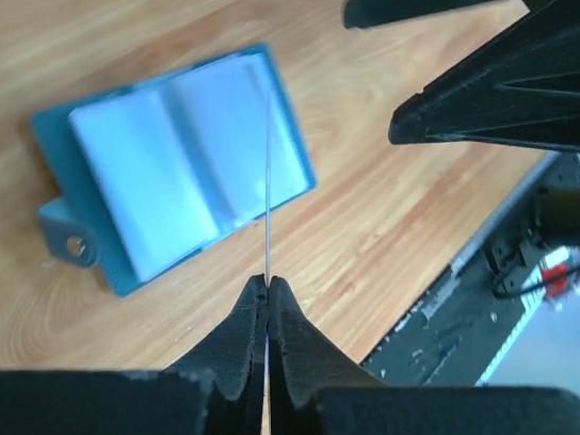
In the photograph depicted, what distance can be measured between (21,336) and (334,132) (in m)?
0.242

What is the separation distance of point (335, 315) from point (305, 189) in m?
0.100

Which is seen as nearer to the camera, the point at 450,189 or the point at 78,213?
the point at 78,213

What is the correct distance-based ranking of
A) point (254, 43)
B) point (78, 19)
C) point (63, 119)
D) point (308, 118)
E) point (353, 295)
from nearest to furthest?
point (63, 119) < point (78, 19) < point (254, 43) < point (308, 118) < point (353, 295)

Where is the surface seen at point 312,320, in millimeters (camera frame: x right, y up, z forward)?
(16, -75, 336)

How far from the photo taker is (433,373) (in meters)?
0.407

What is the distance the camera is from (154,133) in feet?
0.822

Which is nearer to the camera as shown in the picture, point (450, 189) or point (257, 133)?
point (257, 133)

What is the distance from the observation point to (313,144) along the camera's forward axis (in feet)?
1.100

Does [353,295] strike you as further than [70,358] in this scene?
Yes

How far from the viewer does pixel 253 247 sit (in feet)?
1.004

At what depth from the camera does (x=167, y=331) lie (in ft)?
0.892

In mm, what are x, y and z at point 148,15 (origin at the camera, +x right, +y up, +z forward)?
(-82, 117, 265)

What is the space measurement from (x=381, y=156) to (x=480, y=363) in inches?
9.12

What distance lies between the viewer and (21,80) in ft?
0.745

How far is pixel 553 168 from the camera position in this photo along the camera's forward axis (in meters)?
0.523

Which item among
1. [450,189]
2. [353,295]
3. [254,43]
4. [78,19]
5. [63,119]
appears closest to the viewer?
[63,119]

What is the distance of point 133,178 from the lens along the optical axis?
24.0cm

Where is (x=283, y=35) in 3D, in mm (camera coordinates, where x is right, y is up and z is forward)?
(-5, 125, 319)

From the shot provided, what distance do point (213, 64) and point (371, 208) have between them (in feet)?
0.549

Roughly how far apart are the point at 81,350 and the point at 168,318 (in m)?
0.051

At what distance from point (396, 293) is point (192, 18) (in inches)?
10.19

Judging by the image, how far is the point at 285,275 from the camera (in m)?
0.322
